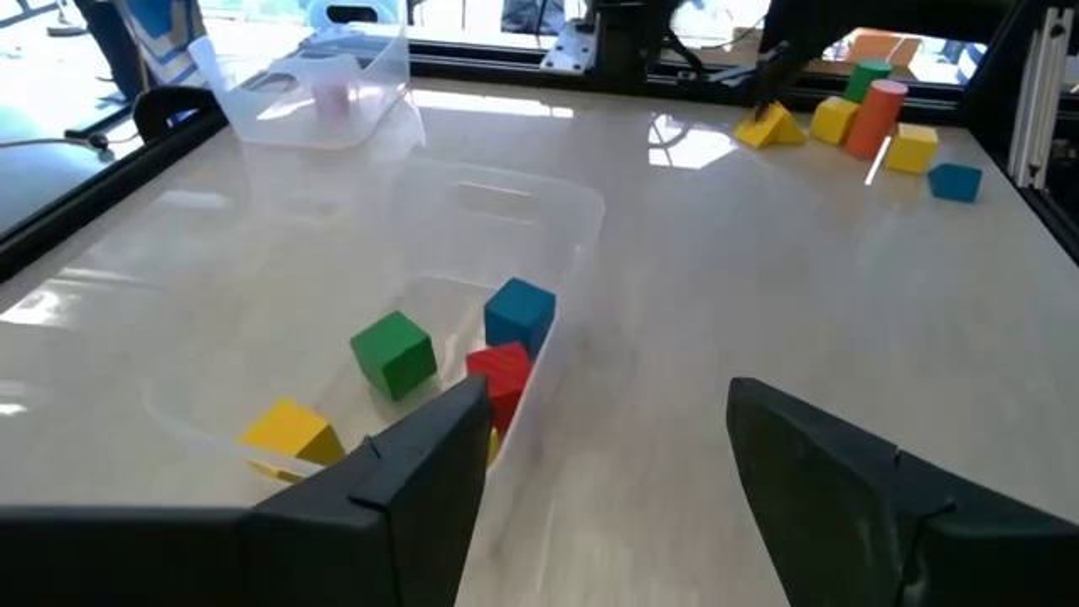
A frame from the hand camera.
- Suppose a toss meant for the green block at (x=391, y=344) hit the yellow cube at (x=912, y=150) instead. Did it go wide to the right or left of the target, as seen by the camera?
- right
- With fake shallow focus locked on the nearest part of the scene, which of the red cube at (x=499, y=363) or the yellow cube at (x=912, y=150) would look softer?
- the yellow cube
- Which way does the yellow cube at (x=912, y=150) slide in the picture if it's pulled toward the green block at (x=391, y=344), left or right?
- left
- With focus locked on the green block at (x=391, y=344), does the yellow cube at (x=912, y=150) sit behind the focus or in front of the focus?
- behind the focus
- Turn the image upside down: which of the yellow cube at (x=912, y=150) or the red cube at (x=499, y=363) would now appear lower?
- the yellow cube
